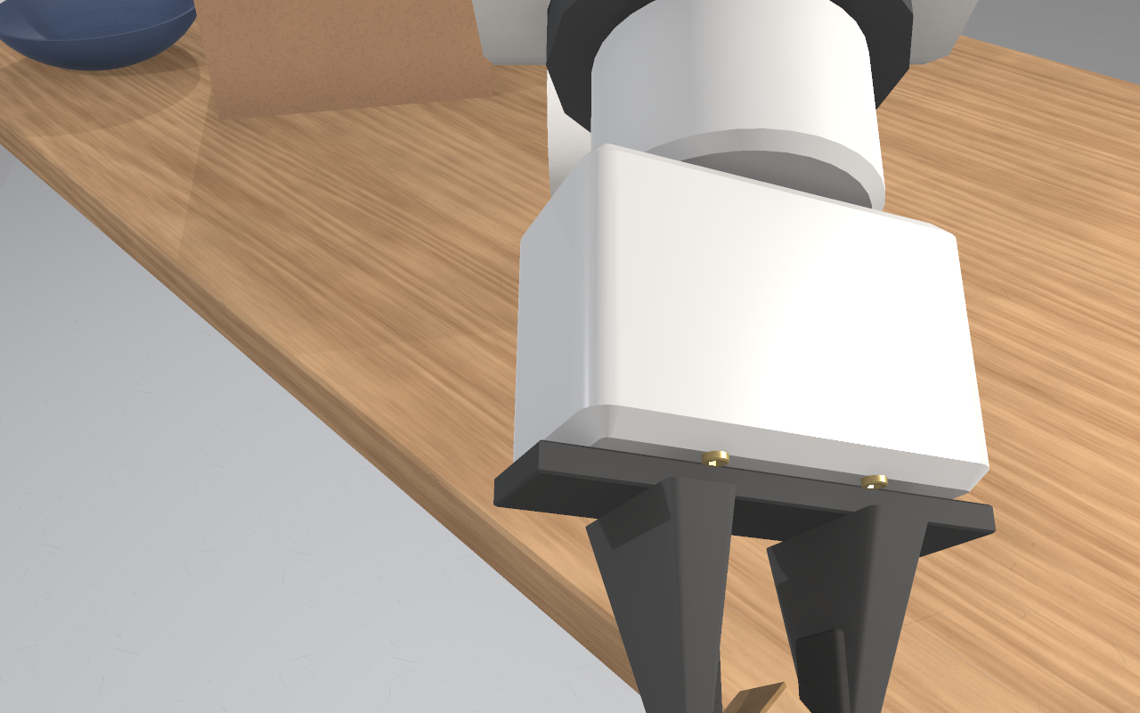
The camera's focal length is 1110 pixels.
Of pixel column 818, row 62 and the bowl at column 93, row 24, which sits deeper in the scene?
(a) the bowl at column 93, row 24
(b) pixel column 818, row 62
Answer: a
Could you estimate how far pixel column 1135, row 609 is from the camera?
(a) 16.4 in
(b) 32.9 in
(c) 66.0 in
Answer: a
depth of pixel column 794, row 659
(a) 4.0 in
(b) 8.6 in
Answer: b
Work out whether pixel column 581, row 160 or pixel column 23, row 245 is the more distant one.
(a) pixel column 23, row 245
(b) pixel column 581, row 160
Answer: a
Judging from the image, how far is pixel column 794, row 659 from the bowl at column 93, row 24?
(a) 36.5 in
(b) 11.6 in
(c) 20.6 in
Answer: a
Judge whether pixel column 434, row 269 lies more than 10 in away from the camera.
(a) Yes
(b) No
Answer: a
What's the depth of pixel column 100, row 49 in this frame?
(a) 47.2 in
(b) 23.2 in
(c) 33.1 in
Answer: c
